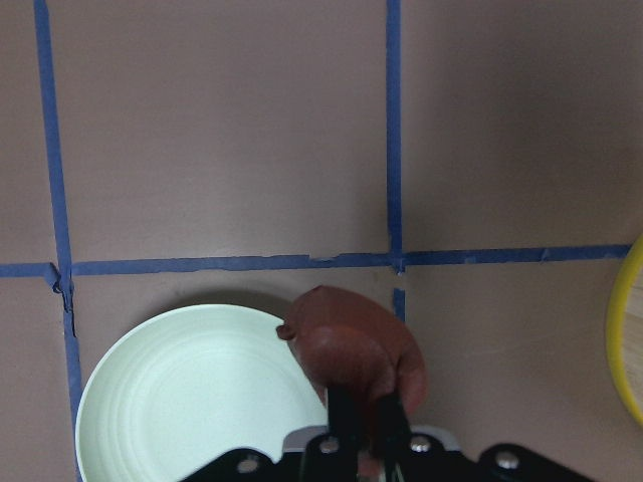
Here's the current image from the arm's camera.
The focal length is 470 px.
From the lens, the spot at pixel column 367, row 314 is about 0.165 meters away.
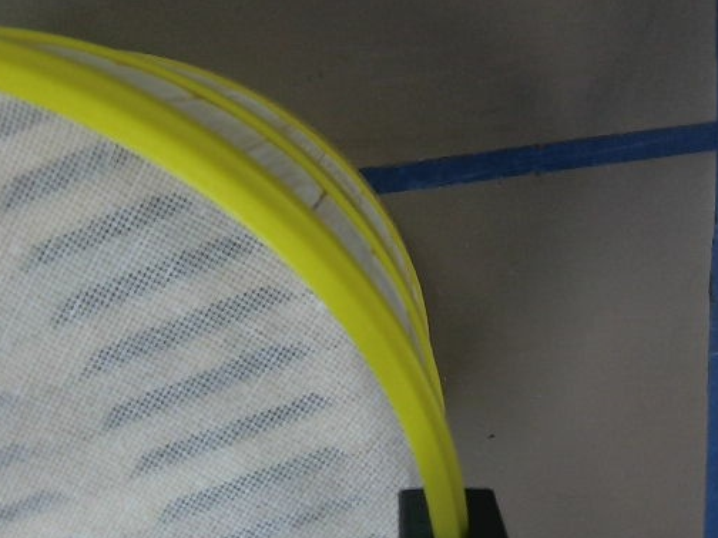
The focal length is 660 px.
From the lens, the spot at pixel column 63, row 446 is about 0.170 meters away.
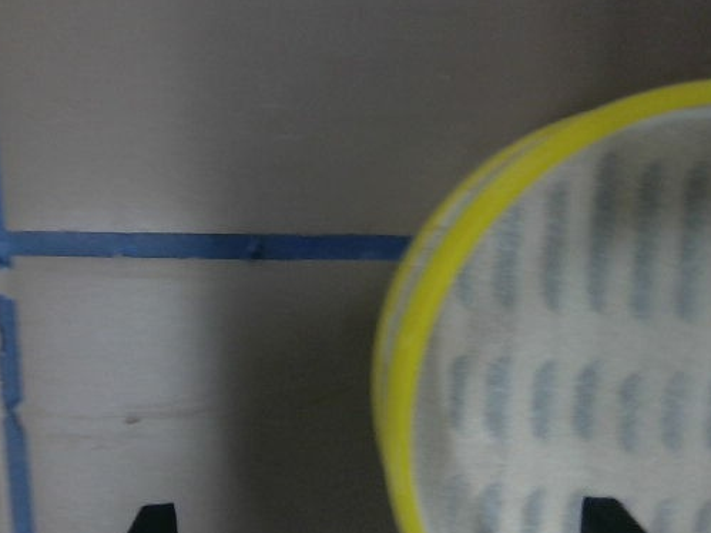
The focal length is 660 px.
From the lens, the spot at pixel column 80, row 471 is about 0.287 meters away.
